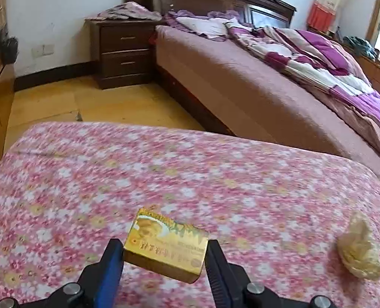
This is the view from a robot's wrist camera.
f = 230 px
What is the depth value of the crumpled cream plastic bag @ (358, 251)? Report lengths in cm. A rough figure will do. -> ~16cm.
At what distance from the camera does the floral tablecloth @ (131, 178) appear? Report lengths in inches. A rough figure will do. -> ~8in.
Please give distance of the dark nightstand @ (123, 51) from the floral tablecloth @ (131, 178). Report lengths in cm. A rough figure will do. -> ~151cm.
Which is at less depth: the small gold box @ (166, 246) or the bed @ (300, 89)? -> The small gold box.
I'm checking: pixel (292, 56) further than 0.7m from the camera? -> Yes.
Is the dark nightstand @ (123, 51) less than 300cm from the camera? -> Yes.
